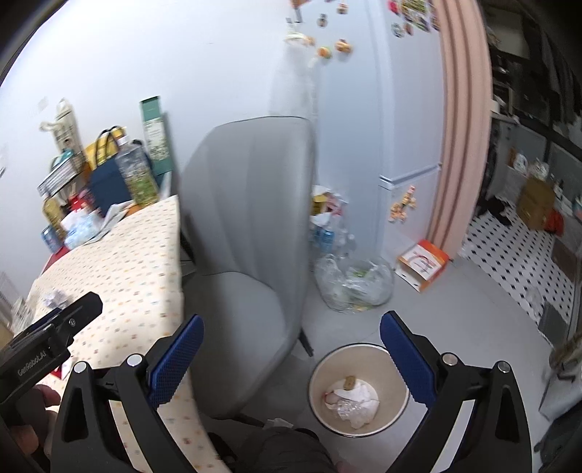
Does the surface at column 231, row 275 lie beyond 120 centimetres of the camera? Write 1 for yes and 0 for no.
0
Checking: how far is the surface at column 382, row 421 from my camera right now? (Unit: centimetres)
roughly 40.9 centimetres
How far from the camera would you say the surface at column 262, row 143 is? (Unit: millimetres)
roughly 481 millimetres
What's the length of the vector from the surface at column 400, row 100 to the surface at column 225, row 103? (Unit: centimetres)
roughly 75.0 centimetres
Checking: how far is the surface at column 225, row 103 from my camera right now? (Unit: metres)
roughly 0.843 metres
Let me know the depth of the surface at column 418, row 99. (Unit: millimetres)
roughly 611 millimetres
